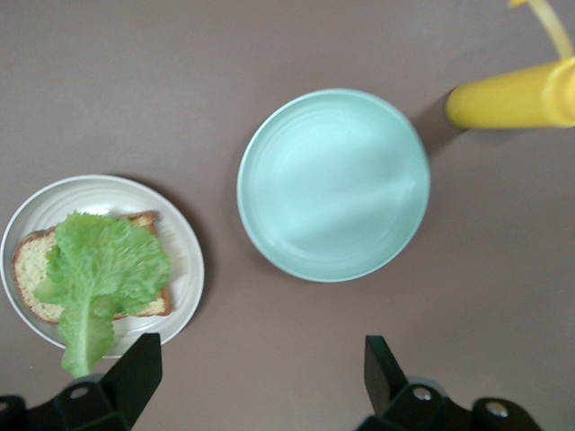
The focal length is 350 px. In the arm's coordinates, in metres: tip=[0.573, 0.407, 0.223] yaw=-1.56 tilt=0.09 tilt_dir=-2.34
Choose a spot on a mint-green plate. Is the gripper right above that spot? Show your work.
Mint-green plate: pixel (334, 175)
Where the gripper would land: (264, 237)
Error right in the picture ≈ 0.077 m
Error up in the picture ≈ 0.064 m
Picture right, in the arm's axes = (cos(yaw), sin(yaw)) = (cos(-1.56), sin(-1.56)) = (0.011, -1.000)
Picture up, in the arm's axes = (-sin(yaw), cos(yaw)) = (1.000, 0.011)
Move = error right × picture right + error up × picture up = 0.077 × (0.011, -1.000) + 0.064 × (1.000, 0.011) = (0.065, -0.076) m
Target = tip + move = (0.573, 0.407) + (0.065, -0.076) = (0.638, 0.331) m
Distance to move = √(0.065² + (-0.076)²) = 0.100 m
Lined up (within 0.02 m)? 0.100 ≥ 0.02, so no
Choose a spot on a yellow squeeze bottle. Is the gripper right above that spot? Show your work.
Yellow squeeze bottle: pixel (532, 96)
Where the gripper would land: (264, 237)
Error right in the picture ≈ 0.199 m
Error up in the picture ≈ 0.129 m
Picture right, in the arm's axes = (cos(yaw), sin(yaw)) = (cos(-1.56), sin(-1.56)) = (0.011, -1.000)
Picture up, in the arm's axes = (-sin(yaw), cos(yaw)) = (1.000, 0.011)
Move = error right × picture right + error up × picture up = 0.199 × (0.011, -1.000) + 0.129 × (1.000, 0.011) = (0.131, -0.198) m
Target = tip + move = (0.573, 0.407) + (0.131, -0.198) = (0.704, 0.209) m
Distance to move = √(0.131² + (-0.198)²) = 0.237 m
Lined up (within 0.02 m)? 0.237 ≥ 0.02, so no
